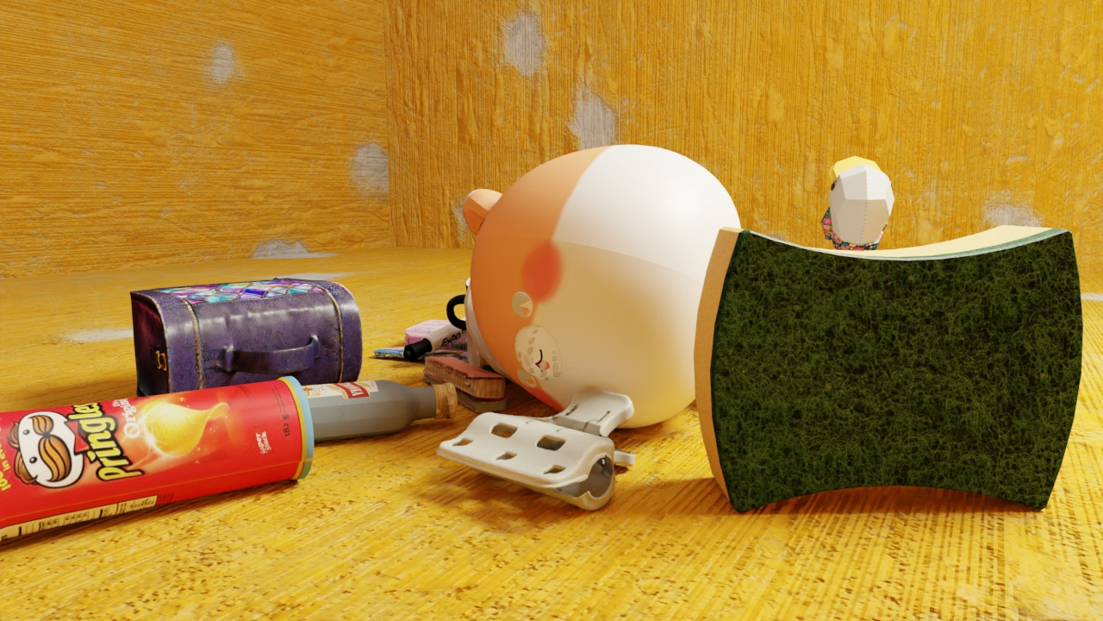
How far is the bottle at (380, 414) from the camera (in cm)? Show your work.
Opposite edges: (310, 414), (456, 396)
Real span ≈ 13.8 cm
Span in the image = √((456 − 310)² + (414 − 396)²) = 147 px
Focal length ≈ 790 px
Distance from the camera = focal length × real span ÷ span in the image = 790 × 13.8 ÷ 147 = 74.2 cm
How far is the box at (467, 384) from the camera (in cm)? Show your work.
Opposite edges: (423, 369), (506, 402)
Real span ≈ 10.0 cm
Span in the image = √((506 − 423)² + (402 − 369)²) = 89 px
Distance from the camera = focal length × real span ÷ span in the image = 790 × 10.0 ÷ 89 = 88.8 cm
